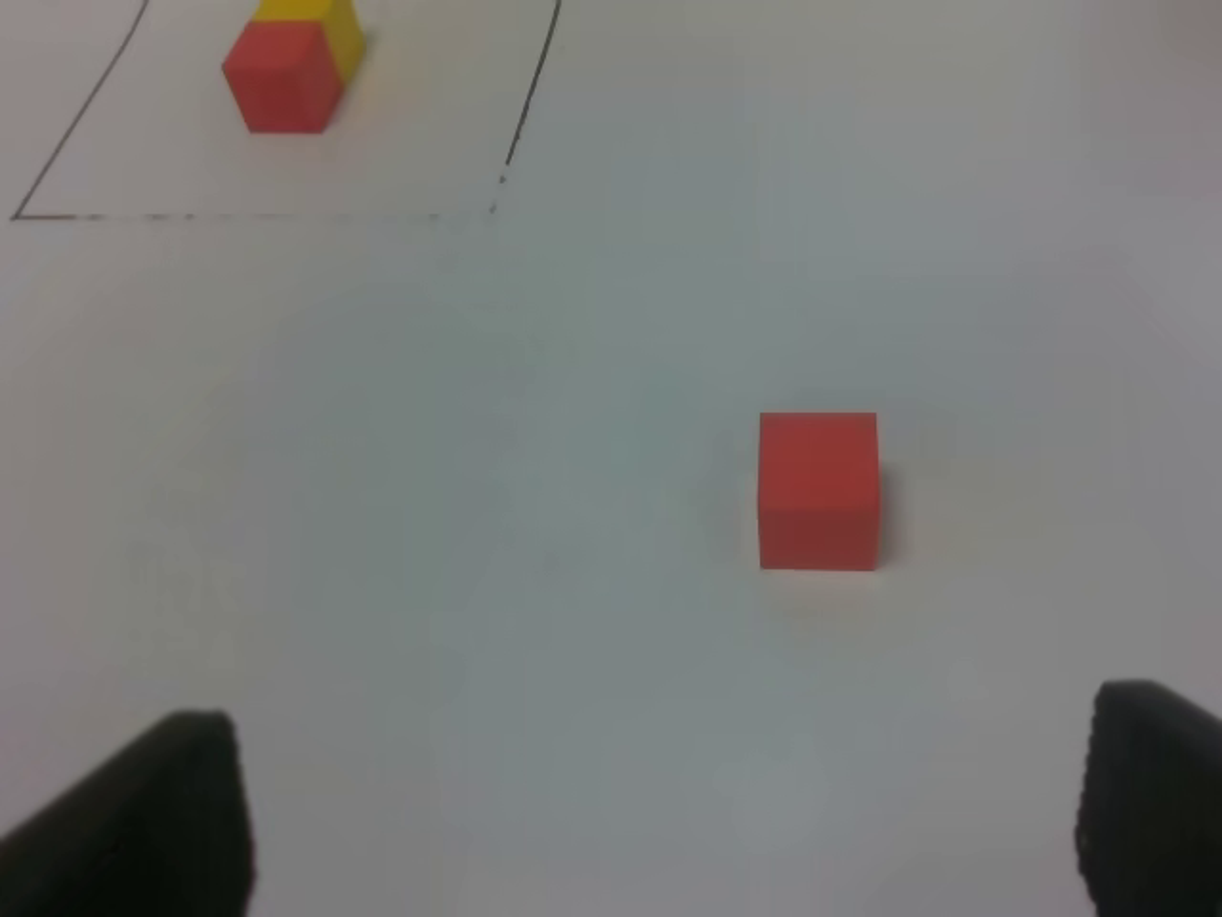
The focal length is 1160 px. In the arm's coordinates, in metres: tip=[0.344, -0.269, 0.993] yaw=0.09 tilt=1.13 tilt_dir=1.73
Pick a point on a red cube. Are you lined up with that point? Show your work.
Red cube: pixel (818, 493)
Spot straight below the gripper: below the image
Error right in the image ≈ 0.046 m
Error up in the image ≈ 0.188 m
Image right, in the arm's axes = (cos(yaw), sin(yaw)) = (cos(0.09), sin(0.09)) = (0.996, 0.090)
Image up, in the arm's axes = (-sin(yaw), cos(yaw)) = (-0.090, 0.996)
Move = error right · image right + error up · image up = 0.046 · (0.996, 0.090) + 0.188 · (-0.090, 0.996) = (0.029, 0.191) m
New position = tip + move = (0.344, -0.269) + (0.029, 0.191) = (0.373, -0.078) m
Distance to move = √(0.029² + 0.191²) = 0.193 m
Lined up (within 0.02 m)? 0.193 ≥ 0.02, so no
